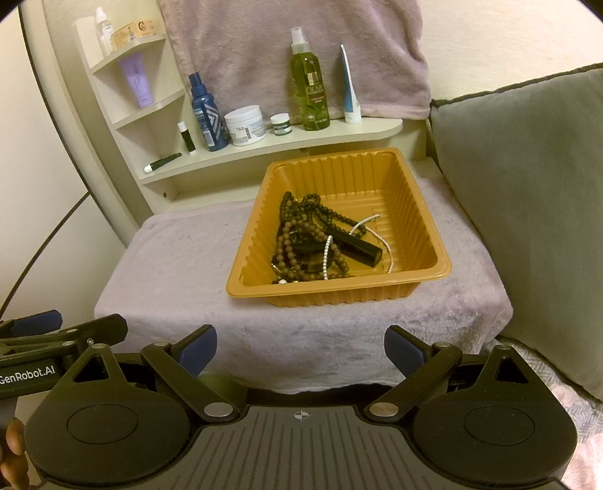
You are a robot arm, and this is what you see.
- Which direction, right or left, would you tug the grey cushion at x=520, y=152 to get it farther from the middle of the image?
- right
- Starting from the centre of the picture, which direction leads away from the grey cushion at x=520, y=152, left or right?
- left
